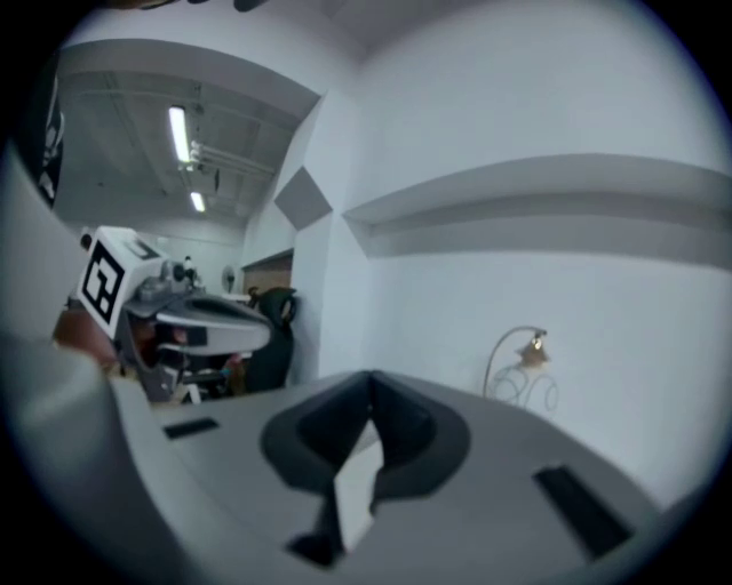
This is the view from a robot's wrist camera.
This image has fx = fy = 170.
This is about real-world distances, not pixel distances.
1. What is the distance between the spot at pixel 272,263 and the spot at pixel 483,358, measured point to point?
96.1 inches.
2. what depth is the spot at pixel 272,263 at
84.2 inches.
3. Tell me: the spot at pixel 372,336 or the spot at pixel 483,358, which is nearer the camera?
The spot at pixel 483,358.
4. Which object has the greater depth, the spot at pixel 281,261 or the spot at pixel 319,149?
The spot at pixel 281,261.
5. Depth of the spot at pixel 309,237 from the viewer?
30.4 inches.
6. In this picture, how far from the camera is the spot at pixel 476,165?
11.6 inches.
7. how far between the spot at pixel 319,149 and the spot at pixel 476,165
22.8 inches.
